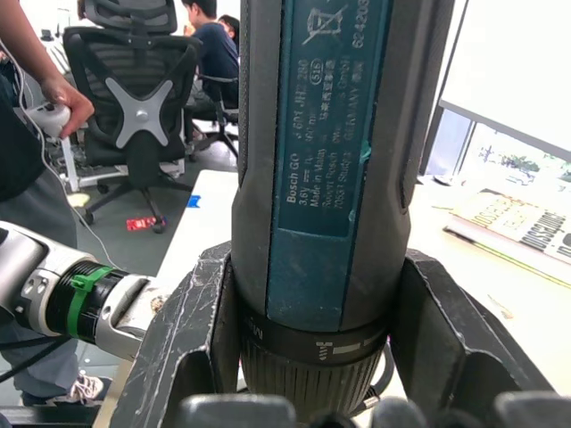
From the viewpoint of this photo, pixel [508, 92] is 103.3 cm away.
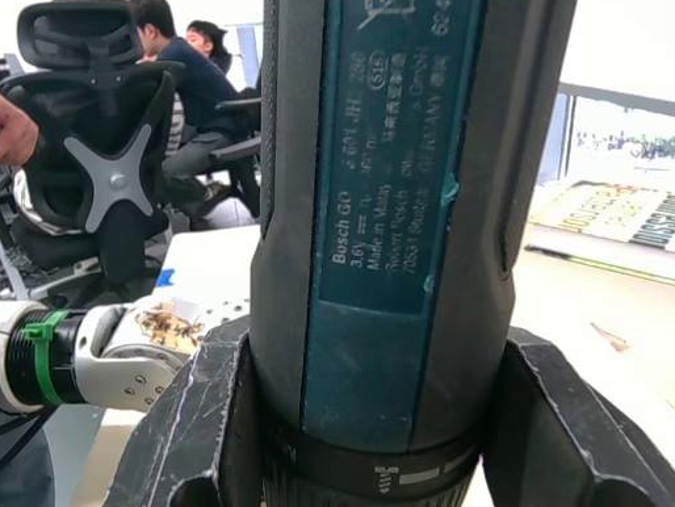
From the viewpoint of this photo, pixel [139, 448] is 6.1 cm away.
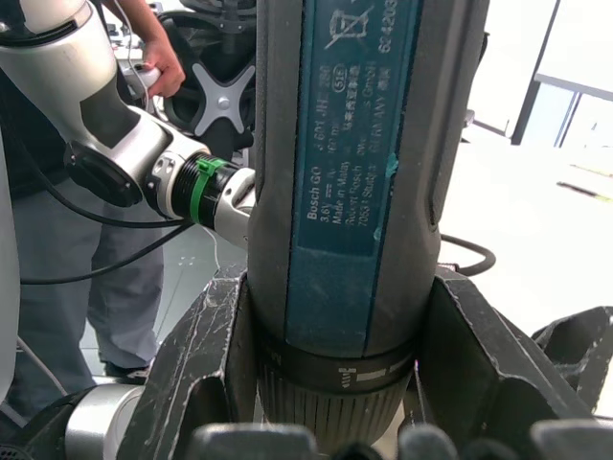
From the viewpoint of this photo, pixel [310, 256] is 6.4 cm away.
